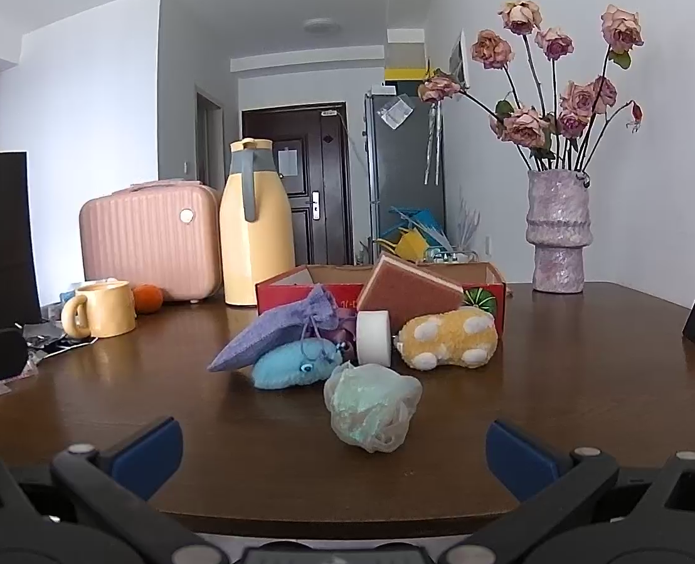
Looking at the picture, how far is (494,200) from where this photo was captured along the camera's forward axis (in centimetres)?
209.8

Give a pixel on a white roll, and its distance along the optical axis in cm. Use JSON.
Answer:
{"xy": [373, 336], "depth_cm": 46.0}

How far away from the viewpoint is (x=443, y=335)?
0.46m

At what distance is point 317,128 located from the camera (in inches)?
198.92

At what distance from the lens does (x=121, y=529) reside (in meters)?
0.06

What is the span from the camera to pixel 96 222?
34.03 inches

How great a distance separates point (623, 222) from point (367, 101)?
2745 millimetres

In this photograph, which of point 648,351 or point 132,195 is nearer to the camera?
point 648,351

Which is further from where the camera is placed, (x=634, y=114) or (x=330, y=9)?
(x=330, y=9)

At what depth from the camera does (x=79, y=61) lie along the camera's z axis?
9.300 ft

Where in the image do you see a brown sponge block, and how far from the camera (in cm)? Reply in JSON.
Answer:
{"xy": [407, 294], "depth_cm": 49.1}

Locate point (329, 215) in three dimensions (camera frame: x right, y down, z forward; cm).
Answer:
(-19.8, -74.0, 519.6)

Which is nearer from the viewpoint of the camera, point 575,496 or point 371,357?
point 575,496

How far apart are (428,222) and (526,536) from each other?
119.81 inches

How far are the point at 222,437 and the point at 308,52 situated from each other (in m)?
5.00

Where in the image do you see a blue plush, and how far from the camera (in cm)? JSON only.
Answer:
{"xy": [290, 366], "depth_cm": 42.1}

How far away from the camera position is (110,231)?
86.9 centimetres

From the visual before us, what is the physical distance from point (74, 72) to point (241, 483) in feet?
12.11

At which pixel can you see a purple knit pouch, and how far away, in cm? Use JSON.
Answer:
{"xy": [275, 333], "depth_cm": 43.0}

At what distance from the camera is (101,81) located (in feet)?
9.37

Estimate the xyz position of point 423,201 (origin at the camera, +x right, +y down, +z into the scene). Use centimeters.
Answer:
(56.6, -60.6, 344.3)

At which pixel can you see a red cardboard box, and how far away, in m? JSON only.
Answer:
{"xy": [271, 291], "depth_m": 0.619}
